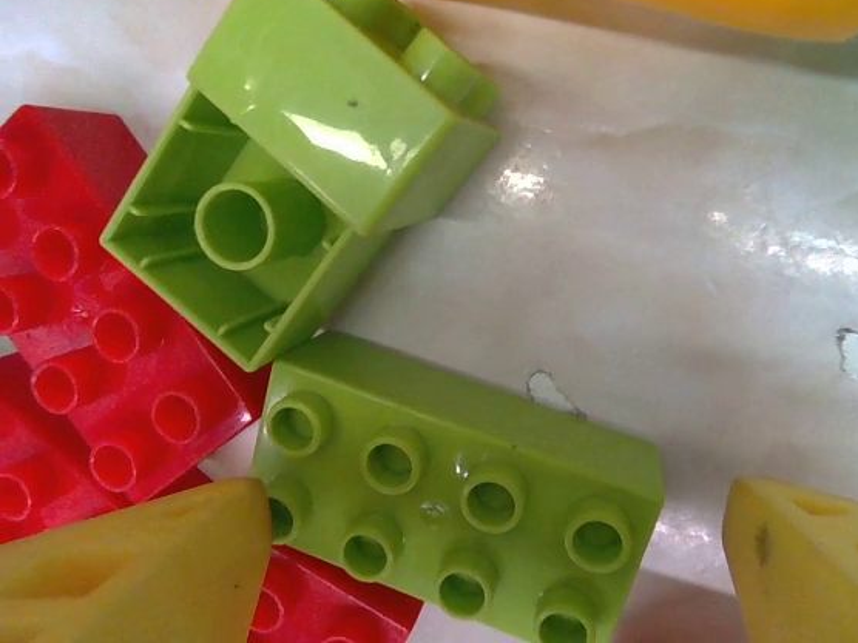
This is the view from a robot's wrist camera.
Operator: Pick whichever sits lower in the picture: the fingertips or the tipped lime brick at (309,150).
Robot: the fingertips
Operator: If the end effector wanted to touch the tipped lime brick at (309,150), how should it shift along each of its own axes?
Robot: 0.9 in to the left / 2.1 in up / 0.3 in forward
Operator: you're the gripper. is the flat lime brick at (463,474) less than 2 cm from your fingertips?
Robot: yes
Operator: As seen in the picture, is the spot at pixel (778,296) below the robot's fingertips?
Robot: no
